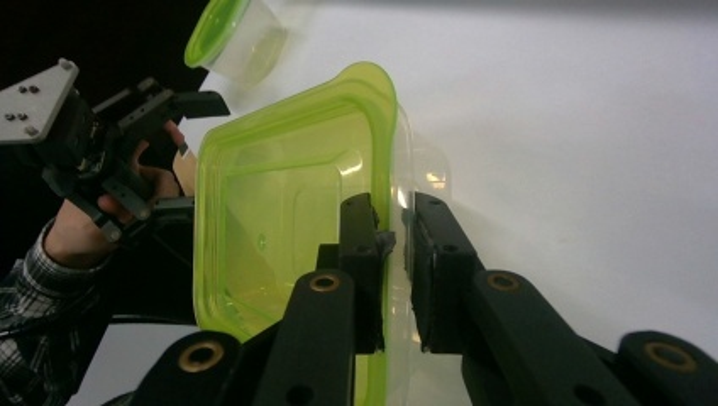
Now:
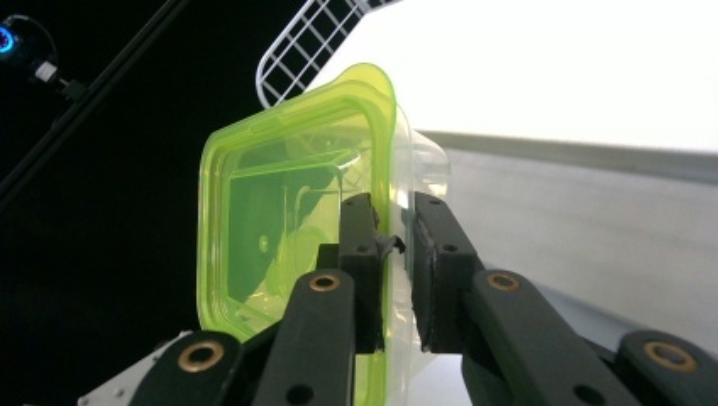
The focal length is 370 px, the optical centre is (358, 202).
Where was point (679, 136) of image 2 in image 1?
out of view
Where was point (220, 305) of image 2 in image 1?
moved
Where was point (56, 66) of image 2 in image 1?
out of view
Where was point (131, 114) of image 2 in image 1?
out of view
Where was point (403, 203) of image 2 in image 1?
moved
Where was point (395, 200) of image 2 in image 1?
moved
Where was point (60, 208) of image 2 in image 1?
out of view
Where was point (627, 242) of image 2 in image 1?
out of view
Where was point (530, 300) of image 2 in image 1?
on the gripper
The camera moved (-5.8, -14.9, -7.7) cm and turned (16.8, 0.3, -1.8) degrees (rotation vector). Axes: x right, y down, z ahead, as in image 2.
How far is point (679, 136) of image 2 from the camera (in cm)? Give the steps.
Match in image 1: out of view, so can't triangulate
Estimated depth ≈ 30.3 cm
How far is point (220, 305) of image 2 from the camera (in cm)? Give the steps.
Match in image 1: it moved, so can't triangulate
Estimated depth ≈ 24.5 cm
